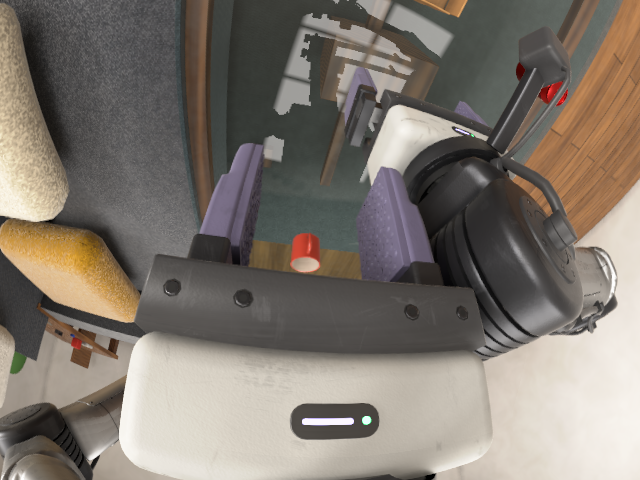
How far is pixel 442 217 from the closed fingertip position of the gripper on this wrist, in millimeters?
69

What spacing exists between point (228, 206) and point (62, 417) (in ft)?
1.12

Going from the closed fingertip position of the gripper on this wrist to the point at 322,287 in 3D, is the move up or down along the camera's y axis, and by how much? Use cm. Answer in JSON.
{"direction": "down", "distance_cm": 3.7}

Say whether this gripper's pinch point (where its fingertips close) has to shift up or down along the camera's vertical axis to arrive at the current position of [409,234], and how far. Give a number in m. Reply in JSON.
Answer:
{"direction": "down", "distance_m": 0.024}

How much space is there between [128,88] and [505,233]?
28.48 inches

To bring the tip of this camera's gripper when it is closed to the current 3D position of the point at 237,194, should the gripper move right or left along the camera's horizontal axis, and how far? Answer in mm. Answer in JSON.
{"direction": "left", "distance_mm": 25}

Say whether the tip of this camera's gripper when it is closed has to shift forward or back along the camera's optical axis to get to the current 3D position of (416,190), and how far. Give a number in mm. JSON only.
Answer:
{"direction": "forward", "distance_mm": 18}

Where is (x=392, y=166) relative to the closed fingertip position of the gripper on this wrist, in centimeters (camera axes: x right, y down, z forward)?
(4.3, -1.6, 2.1)

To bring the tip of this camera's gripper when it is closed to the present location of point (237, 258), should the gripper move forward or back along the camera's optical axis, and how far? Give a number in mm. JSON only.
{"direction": "back", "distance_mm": 45}

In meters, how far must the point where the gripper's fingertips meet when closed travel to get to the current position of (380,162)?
0.05

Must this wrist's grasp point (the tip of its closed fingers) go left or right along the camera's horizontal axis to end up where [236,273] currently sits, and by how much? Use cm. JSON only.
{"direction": "left", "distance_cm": 1.8}

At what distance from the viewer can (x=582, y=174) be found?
113.7 centimetres

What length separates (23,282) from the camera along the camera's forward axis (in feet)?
2.95

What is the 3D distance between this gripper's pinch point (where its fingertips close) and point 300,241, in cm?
70.8

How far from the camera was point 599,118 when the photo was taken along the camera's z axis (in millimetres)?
821

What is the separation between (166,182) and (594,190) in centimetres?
241.1

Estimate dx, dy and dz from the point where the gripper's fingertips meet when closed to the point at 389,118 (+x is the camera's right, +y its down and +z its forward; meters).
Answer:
(0.042, -0.045, 0.018)

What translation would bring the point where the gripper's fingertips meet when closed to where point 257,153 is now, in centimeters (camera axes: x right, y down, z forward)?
(-2.3, -0.9, -2.4)

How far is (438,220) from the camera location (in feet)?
0.46

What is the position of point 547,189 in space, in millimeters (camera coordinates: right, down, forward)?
(96, -21, 88)
